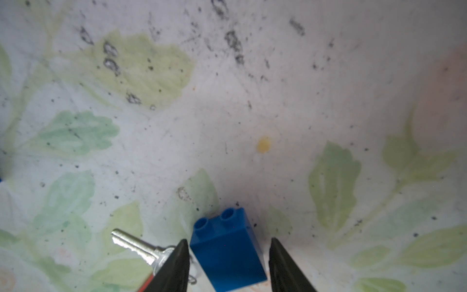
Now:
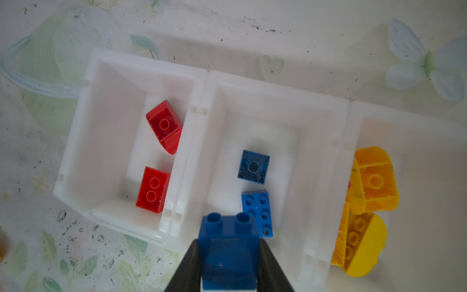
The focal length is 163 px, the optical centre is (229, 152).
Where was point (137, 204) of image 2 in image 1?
out of view
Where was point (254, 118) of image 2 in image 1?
out of view
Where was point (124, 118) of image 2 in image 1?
out of view
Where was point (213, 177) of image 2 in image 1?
out of view
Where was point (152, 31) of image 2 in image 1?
out of view
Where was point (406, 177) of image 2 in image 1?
out of view
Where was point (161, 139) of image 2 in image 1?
out of view
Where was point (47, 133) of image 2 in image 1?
out of view
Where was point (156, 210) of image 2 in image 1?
out of view
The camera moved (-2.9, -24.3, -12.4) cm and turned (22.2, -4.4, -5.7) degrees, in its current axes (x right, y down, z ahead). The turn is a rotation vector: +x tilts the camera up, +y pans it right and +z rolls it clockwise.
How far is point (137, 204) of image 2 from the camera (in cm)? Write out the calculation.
In image 1: out of view, so can't triangulate
Depth ≈ 20.3 cm
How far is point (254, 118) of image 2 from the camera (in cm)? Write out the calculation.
In image 1: out of view, so can't triangulate
Depth ≈ 21.3 cm
